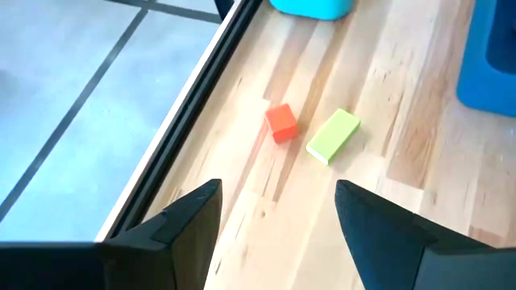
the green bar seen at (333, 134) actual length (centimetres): 6
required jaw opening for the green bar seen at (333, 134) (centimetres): 3
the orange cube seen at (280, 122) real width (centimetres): 3
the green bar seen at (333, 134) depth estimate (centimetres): 29
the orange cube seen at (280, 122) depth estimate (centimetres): 29
